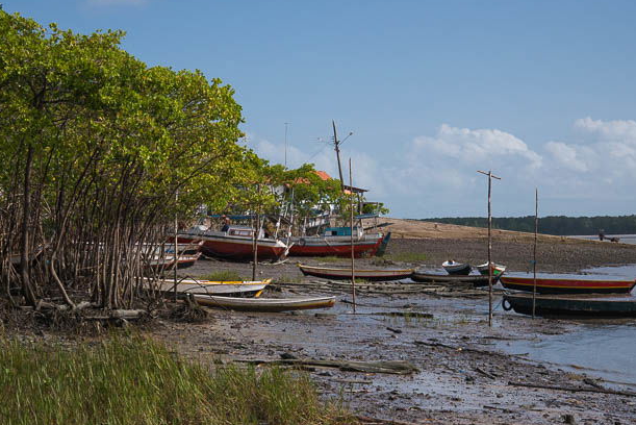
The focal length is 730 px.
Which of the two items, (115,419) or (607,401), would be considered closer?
(115,419)

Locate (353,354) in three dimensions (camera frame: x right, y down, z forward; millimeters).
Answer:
(744, 2991, 15266)

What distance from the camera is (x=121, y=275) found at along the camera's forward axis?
57.3 feet

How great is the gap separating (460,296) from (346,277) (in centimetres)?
658

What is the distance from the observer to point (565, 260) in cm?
6526

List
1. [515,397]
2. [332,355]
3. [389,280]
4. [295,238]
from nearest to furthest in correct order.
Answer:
1. [515,397]
2. [332,355]
3. [389,280]
4. [295,238]

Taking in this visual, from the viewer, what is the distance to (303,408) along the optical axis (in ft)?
27.9

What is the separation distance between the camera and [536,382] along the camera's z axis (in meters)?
13.2

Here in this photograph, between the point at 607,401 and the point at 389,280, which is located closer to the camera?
the point at 607,401

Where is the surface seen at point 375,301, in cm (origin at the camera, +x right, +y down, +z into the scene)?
(231, 361, 2947)

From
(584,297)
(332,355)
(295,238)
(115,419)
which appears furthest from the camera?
(295,238)

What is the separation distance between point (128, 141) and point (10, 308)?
15.0ft

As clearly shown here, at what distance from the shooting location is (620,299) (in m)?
26.9

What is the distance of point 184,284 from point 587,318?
14.5m

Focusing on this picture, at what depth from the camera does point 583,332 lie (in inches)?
910

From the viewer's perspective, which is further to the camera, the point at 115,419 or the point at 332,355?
the point at 332,355

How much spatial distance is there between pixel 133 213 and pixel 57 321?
351cm

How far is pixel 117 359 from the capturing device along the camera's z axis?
10397 mm

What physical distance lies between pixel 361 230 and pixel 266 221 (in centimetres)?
1082

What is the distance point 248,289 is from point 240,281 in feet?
2.71

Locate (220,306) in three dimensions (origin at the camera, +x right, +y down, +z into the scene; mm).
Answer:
(-2909, 2801, 21481)

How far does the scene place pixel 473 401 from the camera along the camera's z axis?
10955mm

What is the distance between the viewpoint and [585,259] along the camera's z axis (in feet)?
221
